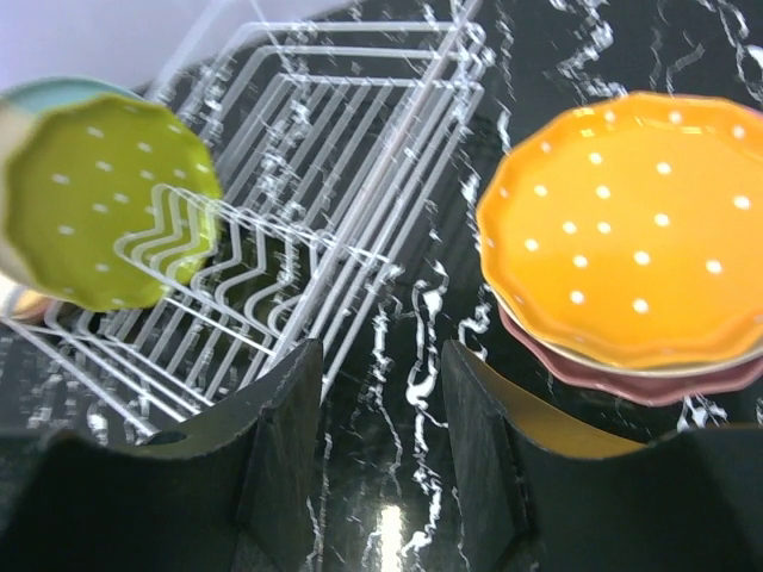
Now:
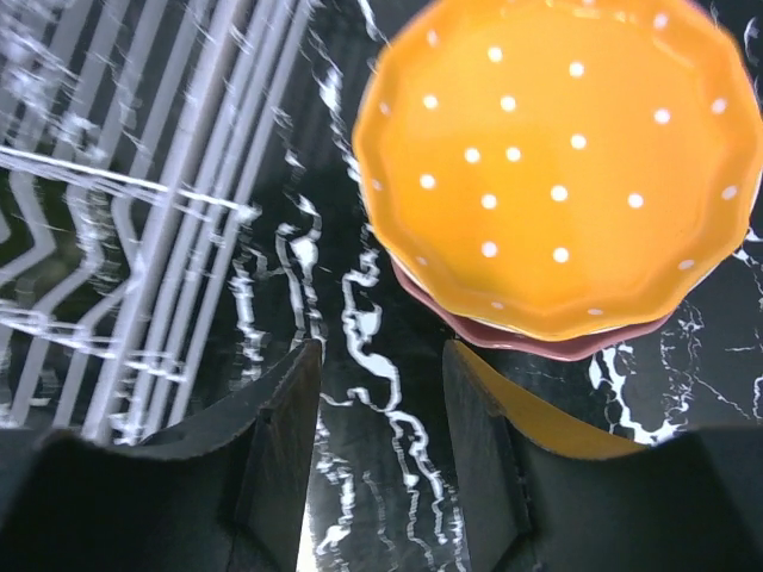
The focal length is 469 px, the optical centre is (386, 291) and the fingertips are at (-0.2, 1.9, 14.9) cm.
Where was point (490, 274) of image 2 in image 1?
[576, 316]
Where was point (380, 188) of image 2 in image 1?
[493, 246]
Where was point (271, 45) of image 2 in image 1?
[428, 154]
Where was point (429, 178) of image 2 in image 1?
[533, 242]
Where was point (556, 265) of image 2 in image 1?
[635, 313]
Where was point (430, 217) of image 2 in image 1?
[530, 270]
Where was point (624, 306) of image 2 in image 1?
[697, 348]
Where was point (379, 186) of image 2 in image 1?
[492, 244]
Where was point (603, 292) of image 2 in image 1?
[678, 337]
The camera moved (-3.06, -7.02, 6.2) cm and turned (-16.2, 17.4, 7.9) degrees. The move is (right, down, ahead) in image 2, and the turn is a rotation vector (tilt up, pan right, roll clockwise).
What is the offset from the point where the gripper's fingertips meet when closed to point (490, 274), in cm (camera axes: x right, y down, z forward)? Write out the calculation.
Match in image 1: (576, 316)
Lens distortion: small
Without the rotation = (576, 316) rotated by (16.2, -17.4, -7.9) degrees = (420, 168)
Disparity in y = 168 − 274 = -106 px
Pixels from centre = 168 − 291 = -123 px
Depth = (focal length × move down − pixels from centre × move ahead) ÷ disparity = (469 × (-7.02) − (-123) × 6.2) ÷ (-106) = (-3292.38 − (-762.6)) ÷ (-106) = -2529.78 ÷ (-106) = 23.9 cm
Right of the camera = (x − centre x) × depth ÷ focal length = (490 − 386) × 23.9 ÷ 469 = 5.3 cm
Down from the camera = (y − centre y) × depth ÷ focal length = (274 − 291) × 23.9 ÷ 469 = -0.9 cm
From the fingertips = (right, down, depth) − fingertips = (5.3, -0.9, 23.9) − (-0.2, 1.9, 14.9) = (5.5, -2.8, 9.0) cm
Would the fingertips close on that exact spot? no
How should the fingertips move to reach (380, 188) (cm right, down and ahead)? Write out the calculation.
Match in image 1: (493, 246)
Lens distortion: small
Without the rotation = (493, 246) rotated by (16.2, -17.4, -7.9) degrees = (333, 101)
Disparity in y = 101 − 188 = -87 px
Pixels from centre = 101 − 291 = -190 px
Depth = (focal length × move down − pixels from centre × move ahead) ÷ disparity = (469 × (-7.02) − (-190) × 6.2) ÷ (-87) = (-3292.38 − (-1178)) ÷ (-87) = -2114.38 ÷ (-87) = 24.3 cm
Right of the camera = (x − centre x) × depth ÷ focal length = (380 − 386) × 24.3 ÷ 469 = -0.3 cm
Down from the camera = (y − centre y) × depth ÷ focal length = (188 − 291) × 24.3 ÷ 469 = -5.3 cm
From the fingertips = (right, down, depth) − fingertips = (-0.3, -5.3, 24.3) − (-0.2, 1.9, 14.9) = (-0.1, -7.2, 9.4) cm
Would the fingertips close on that exact spot? no
